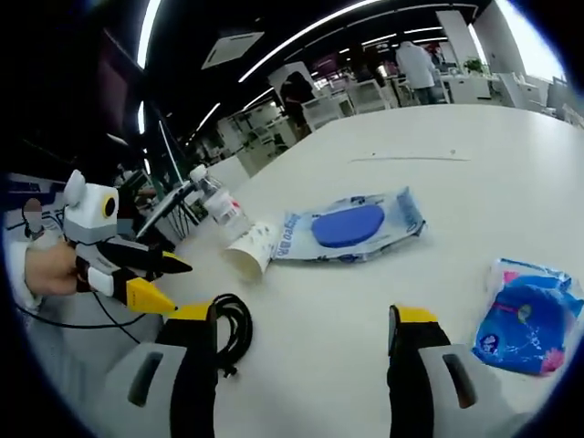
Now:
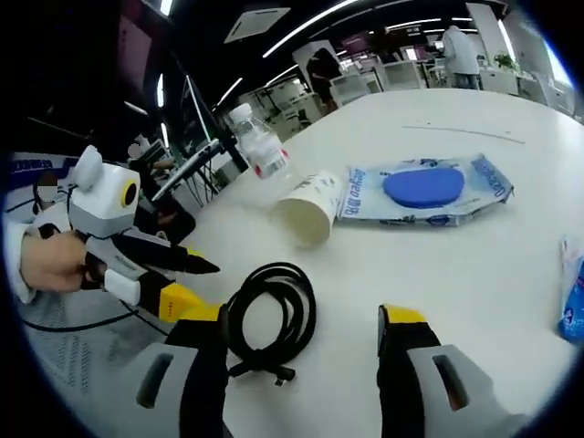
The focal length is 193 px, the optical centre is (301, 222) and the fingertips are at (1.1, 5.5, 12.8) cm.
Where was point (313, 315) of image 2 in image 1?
[248, 330]
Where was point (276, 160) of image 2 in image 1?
[227, 211]
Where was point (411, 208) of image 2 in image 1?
[330, 248]
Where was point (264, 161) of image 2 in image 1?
[218, 213]
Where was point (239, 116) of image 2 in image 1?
[195, 176]
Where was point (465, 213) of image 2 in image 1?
[372, 251]
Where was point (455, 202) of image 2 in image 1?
[369, 239]
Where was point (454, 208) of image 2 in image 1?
[365, 246]
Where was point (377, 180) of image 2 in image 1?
[308, 222]
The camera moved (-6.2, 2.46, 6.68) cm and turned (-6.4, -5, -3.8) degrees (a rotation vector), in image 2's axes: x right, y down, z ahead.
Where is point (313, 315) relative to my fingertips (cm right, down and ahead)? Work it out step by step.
Same point in image 1: (248, 330)
Lens distortion: too large to triangulate
Depth ≈ 14.6 cm
Right of the camera ≈ 1.1 cm
Down from the camera ≈ 7.8 cm
From the fingertips = (right, down, depth) - fingertips = (1.1, 7.8, 14.6) - (1.1, 5.5, 12.8) = (0.0, 2.3, 1.8) cm
Between the fingers? no
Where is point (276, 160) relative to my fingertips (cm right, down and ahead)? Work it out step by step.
Same point in image 1: (227, 211)
Lens distortion: too large to triangulate
Depth ≈ 26.2 cm
Right of the camera ≈ -3.5 cm
Down from the camera ≈ -8.8 cm
From the fingertips = (right, down, depth) - fingertips = (-3.5, -8.8, 26.2) - (1.1, 5.5, 12.8) = (-4.6, -14.3, 13.4) cm
Between the fingers? no
